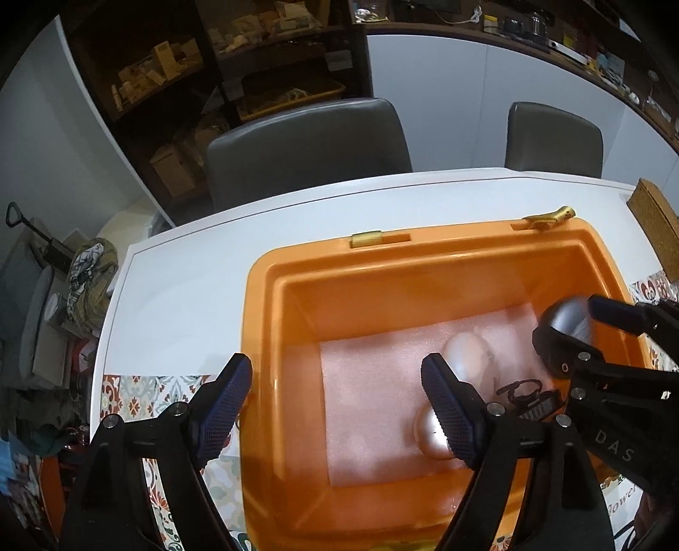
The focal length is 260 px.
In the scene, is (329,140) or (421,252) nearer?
(421,252)

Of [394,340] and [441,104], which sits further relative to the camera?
[441,104]

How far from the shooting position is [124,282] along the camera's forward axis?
1.317 ft

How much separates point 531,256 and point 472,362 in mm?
100

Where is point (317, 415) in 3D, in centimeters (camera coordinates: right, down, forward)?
(-1.6, 11.1, 20.8)

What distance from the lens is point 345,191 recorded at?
0.409m

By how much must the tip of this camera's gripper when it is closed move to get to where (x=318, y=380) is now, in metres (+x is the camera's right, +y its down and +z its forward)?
(-0.016, 0.052, 0.106)

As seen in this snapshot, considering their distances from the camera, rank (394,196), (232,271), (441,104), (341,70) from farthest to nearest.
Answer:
(341,70), (441,104), (394,196), (232,271)

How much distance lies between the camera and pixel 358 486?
0.627ft

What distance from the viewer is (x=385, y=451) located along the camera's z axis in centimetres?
21.0

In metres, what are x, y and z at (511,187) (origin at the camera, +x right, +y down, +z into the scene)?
(0.318, -0.183, 0.372)

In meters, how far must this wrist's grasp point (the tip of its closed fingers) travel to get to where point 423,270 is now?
0.088

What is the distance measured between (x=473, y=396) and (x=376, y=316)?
0.151 meters

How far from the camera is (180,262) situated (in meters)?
0.392

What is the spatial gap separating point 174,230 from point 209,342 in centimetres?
27.9

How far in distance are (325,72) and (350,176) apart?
807 mm

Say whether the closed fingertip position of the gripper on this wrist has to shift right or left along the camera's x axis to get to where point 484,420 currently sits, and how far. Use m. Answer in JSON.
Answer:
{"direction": "right", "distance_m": 0.048}

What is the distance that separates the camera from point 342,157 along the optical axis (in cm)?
43.3

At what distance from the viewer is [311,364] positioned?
219mm

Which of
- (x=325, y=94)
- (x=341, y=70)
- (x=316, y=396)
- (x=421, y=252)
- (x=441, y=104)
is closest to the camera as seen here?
(x=421, y=252)

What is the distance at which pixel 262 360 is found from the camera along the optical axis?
136 mm

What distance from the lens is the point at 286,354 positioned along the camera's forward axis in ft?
0.526

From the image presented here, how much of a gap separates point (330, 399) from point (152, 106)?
3.934ft

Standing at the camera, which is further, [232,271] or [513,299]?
[232,271]

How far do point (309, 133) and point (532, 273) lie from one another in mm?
402

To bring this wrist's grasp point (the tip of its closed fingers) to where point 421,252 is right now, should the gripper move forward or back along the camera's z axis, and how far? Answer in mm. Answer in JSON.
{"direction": "forward", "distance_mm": 34}

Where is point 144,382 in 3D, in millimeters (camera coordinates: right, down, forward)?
(-282, 138, 287)
